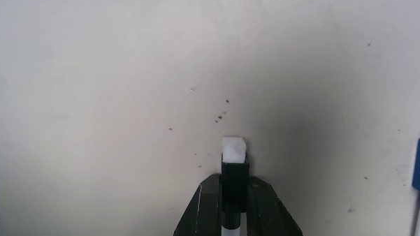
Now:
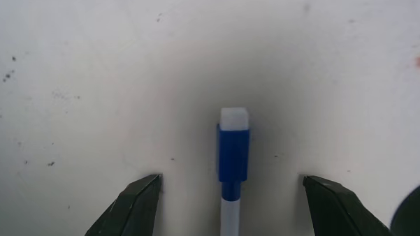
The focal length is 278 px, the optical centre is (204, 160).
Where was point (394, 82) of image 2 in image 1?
out of view
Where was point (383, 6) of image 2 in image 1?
out of view
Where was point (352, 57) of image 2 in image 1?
out of view
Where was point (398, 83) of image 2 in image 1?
out of view
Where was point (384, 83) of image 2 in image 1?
out of view
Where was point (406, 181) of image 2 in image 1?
out of view
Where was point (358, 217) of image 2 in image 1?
on the gripper
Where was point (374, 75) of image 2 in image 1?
out of view
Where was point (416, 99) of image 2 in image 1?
out of view
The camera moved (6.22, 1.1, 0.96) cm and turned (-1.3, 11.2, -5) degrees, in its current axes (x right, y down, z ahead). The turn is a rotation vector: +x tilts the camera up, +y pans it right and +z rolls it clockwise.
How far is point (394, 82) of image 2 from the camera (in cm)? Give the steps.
Match in image 1: out of view, so can't triangulate
Depth by eye ≈ 11.6 cm
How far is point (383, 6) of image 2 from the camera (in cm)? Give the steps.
Match in image 1: out of view, so can't triangulate
Depth by eye ≈ 10.4 cm
